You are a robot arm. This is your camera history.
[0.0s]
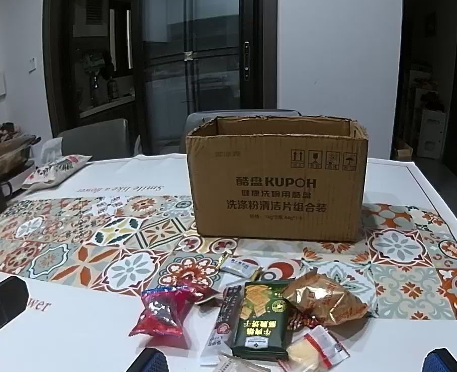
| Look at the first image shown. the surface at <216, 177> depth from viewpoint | 16.4 inches |
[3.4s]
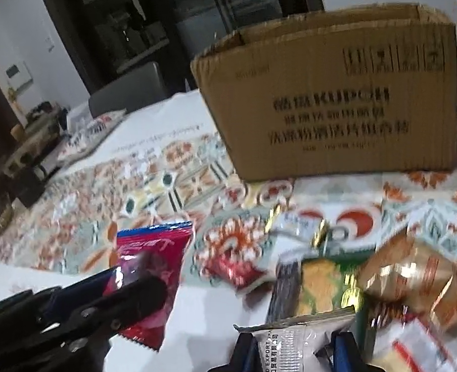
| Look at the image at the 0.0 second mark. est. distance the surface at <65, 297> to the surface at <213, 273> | 8.4 inches |
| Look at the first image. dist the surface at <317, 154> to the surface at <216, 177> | 5.3 inches |
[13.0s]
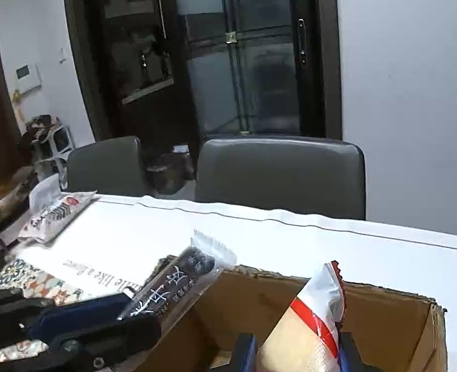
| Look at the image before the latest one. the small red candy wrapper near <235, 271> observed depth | 9.5 inches |
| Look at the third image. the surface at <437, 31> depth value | 33.0 inches |
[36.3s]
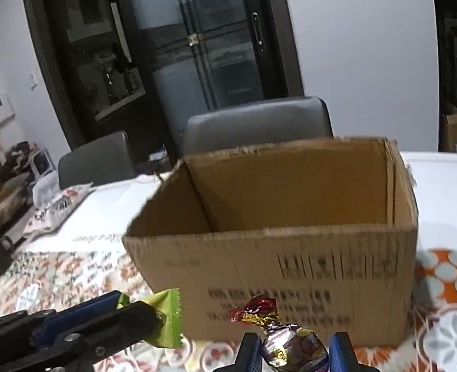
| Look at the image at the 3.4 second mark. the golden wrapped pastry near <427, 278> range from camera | 5.7 inches |
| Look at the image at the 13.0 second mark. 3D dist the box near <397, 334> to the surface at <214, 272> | 6.1 inches |
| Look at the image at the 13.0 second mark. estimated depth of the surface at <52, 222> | 28.0 inches |
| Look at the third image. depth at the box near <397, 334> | 7.7 inches |
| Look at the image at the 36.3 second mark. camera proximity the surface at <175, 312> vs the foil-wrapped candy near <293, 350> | the foil-wrapped candy near <293, 350> |
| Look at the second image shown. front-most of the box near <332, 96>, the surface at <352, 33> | the surface at <352, 33> |
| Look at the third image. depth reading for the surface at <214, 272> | 6.6 inches |
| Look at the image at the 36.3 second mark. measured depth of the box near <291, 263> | 8.1 inches |
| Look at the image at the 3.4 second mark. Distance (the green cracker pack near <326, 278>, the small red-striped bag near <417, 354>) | 3.0 inches |
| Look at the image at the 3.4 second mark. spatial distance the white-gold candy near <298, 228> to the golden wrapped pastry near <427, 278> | 5.0 inches |
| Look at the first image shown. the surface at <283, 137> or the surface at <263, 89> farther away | the surface at <263, 89> |
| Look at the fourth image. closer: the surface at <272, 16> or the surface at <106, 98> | the surface at <272, 16> |
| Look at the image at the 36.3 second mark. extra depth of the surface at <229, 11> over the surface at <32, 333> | 48.2 inches |
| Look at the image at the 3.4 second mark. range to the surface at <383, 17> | 11.8 inches |
